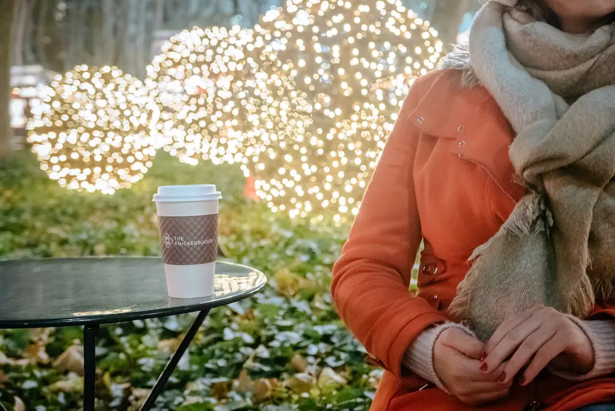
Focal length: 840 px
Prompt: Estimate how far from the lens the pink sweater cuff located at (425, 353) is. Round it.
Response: Roughly 1.14 m

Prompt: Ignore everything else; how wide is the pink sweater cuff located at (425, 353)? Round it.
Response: Roughly 0.09 m

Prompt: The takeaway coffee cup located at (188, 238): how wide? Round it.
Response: Roughly 0.08 m

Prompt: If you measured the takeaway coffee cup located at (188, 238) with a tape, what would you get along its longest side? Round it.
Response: Roughly 0.15 m

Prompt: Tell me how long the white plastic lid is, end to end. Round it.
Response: Roughly 0.09 m

